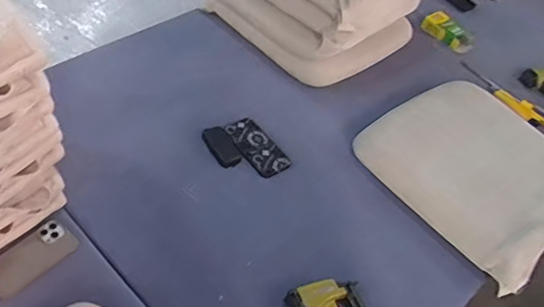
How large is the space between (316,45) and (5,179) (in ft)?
2.76

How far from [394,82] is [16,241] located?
1.03 meters

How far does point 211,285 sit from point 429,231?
1.612ft

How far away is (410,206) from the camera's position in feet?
3.92

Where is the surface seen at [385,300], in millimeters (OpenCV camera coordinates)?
(216, 284, 1039)

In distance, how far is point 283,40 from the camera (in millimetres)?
1410

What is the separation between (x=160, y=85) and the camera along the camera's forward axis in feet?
4.47

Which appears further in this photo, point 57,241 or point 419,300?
point 419,300

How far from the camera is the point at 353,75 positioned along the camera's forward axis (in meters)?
1.46

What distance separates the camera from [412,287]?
107.3cm

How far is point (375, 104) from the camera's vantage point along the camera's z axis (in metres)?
1.45

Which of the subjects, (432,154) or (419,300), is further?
(432,154)

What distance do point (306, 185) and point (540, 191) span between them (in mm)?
528

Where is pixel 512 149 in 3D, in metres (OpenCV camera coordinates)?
(0.575, -0.008, 1.348)

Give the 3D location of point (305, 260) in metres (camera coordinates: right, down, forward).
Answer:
(0.065, 0.215, 1.065)

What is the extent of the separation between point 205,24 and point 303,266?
2.500 ft

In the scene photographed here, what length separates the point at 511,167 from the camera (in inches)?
51.23

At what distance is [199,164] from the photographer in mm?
1163

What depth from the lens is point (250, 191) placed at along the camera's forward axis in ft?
3.75

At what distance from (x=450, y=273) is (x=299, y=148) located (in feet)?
1.35

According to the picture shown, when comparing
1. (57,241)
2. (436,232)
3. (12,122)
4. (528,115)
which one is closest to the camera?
(12,122)

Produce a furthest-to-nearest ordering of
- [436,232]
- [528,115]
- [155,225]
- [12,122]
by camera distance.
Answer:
1. [528,115]
2. [436,232]
3. [155,225]
4. [12,122]
